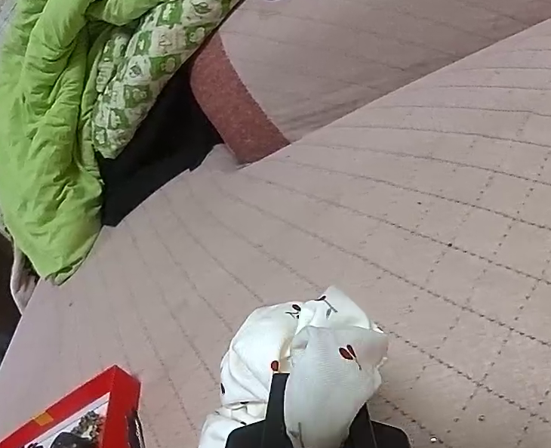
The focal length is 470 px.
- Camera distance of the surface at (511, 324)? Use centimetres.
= 21.2
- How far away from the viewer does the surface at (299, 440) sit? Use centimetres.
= 8.9
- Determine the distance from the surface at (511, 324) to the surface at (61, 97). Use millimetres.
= 720
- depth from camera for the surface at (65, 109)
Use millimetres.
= 690
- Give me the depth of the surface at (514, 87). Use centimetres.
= 35.2
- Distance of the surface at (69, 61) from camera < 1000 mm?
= yes
